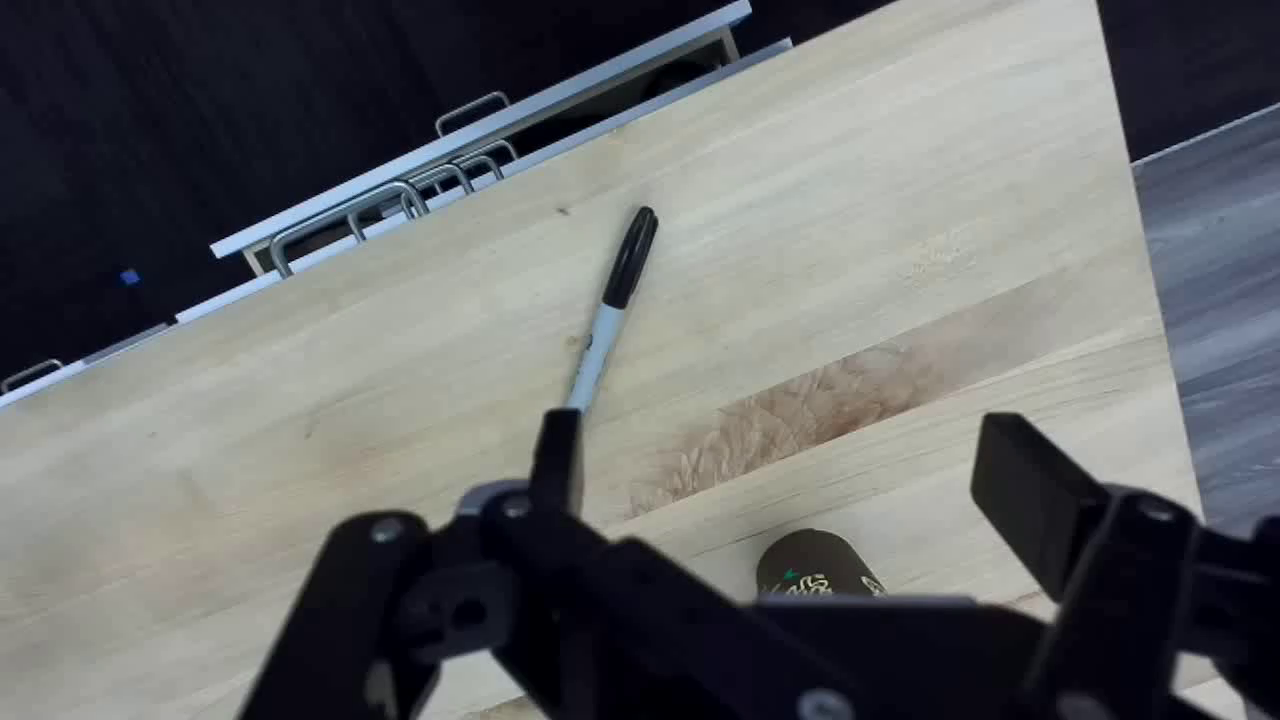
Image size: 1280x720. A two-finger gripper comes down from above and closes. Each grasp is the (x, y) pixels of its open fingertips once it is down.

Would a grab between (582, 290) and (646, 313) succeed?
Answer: Yes

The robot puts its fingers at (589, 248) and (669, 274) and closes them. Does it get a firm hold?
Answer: Yes

